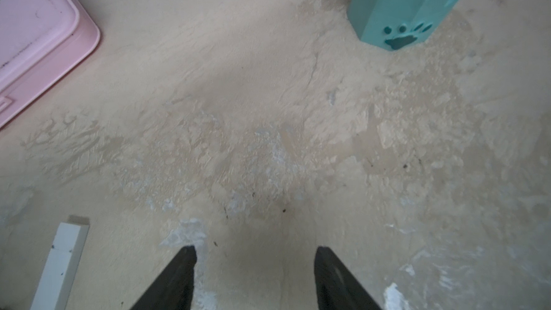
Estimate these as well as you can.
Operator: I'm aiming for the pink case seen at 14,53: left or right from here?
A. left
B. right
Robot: A
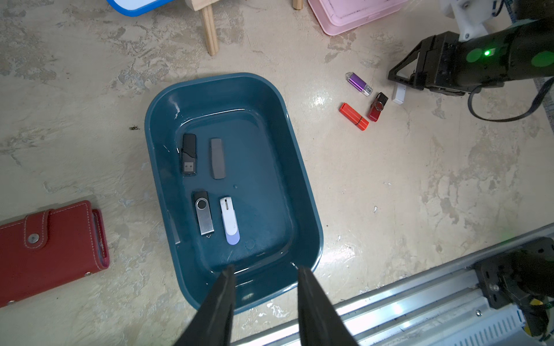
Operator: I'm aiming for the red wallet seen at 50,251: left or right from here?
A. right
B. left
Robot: B
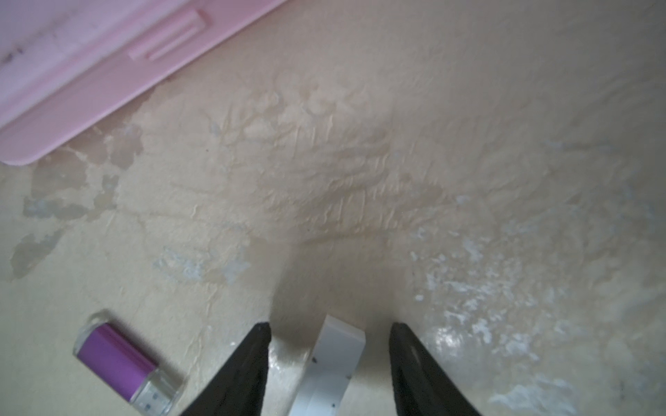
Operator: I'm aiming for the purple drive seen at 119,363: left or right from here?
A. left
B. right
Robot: A
